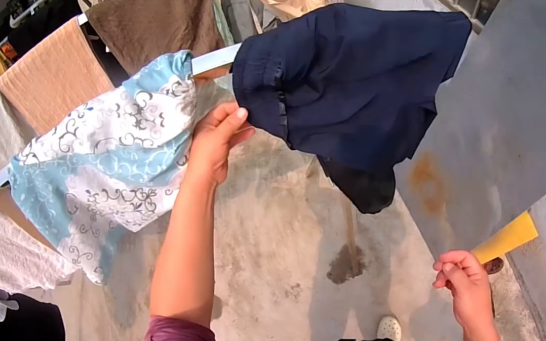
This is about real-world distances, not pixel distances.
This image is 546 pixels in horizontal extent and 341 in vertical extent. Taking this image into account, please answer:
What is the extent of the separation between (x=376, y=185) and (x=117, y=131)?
48.8 centimetres

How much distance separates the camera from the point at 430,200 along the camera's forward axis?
1.290 meters

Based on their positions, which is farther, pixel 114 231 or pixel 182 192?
pixel 114 231

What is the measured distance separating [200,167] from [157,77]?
131 mm

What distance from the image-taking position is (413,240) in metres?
1.360

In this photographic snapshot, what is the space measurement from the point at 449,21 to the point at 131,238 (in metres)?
1.831

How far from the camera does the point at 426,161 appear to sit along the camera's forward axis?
1.293m

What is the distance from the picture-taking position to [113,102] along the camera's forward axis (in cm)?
33.8

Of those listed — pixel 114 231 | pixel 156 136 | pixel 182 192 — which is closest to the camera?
pixel 156 136

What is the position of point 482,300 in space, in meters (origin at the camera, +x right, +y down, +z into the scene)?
(0.274, 0.169, 0.315)

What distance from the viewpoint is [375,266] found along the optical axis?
1311 mm

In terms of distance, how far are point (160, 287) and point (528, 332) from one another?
1519mm

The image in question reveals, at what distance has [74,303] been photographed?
1.498 metres

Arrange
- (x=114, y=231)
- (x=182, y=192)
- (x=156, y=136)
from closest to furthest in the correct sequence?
(x=156, y=136), (x=182, y=192), (x=114, y=231)

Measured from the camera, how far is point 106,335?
1.352 metres

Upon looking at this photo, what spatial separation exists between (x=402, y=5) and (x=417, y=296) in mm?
1538

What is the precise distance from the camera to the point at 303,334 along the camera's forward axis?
122.7 cm

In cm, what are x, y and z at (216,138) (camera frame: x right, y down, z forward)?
(-7.6, -4.3, 40.7)

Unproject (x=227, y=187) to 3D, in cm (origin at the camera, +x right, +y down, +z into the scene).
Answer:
(-24.9, 8.8, 167.6)

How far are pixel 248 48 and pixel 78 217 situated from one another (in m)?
0.379

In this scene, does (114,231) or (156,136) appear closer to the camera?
(156,136)

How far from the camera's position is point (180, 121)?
1.178ft
